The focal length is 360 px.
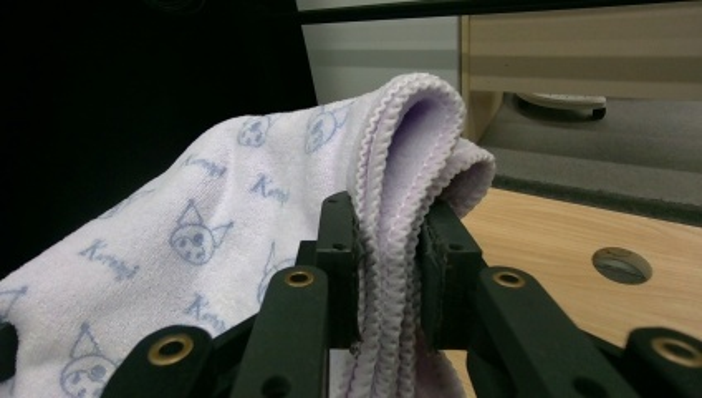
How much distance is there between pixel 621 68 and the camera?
43.58 inches

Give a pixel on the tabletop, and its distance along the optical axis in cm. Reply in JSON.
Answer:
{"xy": [621, 266], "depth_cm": 35.9}

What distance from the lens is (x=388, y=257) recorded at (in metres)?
0.09

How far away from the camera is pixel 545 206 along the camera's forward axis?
0.44 m

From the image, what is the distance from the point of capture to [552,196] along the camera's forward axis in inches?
50.55

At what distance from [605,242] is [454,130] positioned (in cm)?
38.6

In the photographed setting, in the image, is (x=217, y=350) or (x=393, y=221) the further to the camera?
(x=393, y=221)

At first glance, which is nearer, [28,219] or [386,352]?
[386,352]

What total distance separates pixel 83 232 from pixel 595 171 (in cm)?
158.0

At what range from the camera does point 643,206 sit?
117.2 centimetres

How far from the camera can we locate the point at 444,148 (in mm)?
95

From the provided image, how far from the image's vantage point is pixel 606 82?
1.15 m

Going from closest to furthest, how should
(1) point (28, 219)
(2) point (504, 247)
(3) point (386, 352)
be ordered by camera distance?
(3) point (386, 352), (2) point (504, 247), (1) point (28, 219)

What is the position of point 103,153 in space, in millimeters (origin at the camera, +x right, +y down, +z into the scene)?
(-670, -122, 969)

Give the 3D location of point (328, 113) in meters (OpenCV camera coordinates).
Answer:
(-0.009, -0.035, 0.148)

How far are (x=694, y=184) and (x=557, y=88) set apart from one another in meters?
0.55

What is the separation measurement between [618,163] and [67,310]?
1.67 m

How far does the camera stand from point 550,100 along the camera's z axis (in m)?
1.64
